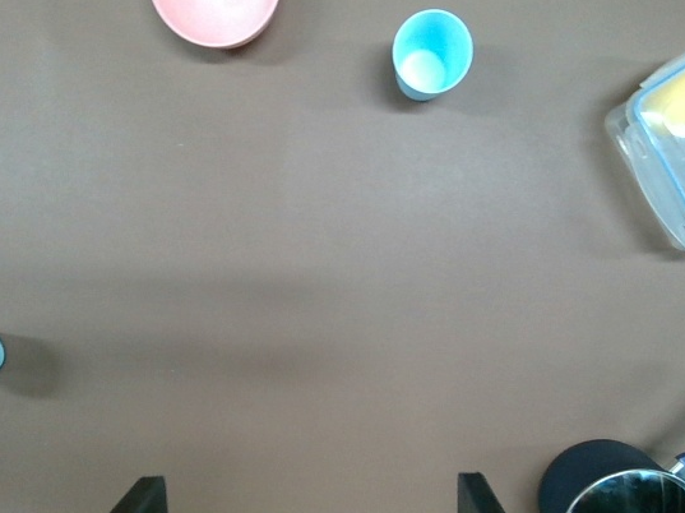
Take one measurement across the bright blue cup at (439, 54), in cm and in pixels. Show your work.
Physical size ≈ 8.3 cm
Opposite edges: (393, 54), (472, 54)
Apparent size = 472 - 393 = 79 px
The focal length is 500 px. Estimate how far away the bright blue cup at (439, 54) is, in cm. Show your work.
Depth = focal length × physical size / apparent size = 500 × 8.3 / 79 = 52.5 cm
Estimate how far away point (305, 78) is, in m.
0.56
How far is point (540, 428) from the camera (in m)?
0.62
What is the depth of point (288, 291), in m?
0.60
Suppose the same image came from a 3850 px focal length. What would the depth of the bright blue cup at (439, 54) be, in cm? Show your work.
Depth = focal length × physical size / apparent size = 3850 × 8.3 / 79 = 404.5 cm
